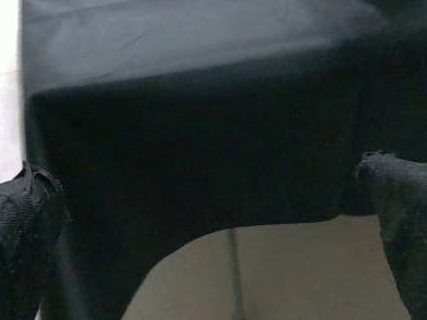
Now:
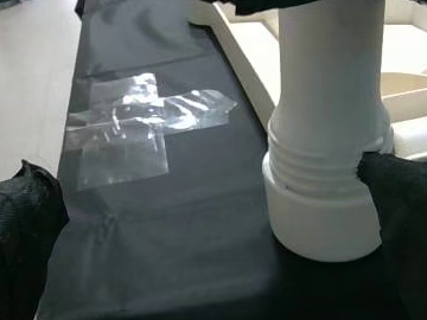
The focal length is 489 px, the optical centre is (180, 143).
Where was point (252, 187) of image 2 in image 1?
out of view
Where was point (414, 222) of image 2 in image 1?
on the gripper
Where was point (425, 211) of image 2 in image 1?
on the gripper
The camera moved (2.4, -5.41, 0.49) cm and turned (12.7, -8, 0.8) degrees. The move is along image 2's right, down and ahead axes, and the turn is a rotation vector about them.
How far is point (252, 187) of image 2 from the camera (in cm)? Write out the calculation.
Match in image 1: out of view, so can't triangulate
Depth by eye: about 27.4 cm
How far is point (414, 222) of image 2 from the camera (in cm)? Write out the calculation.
Match in image 1: it moves with the camera, so can't triangulate
Depth by eye: about 8.4 cm
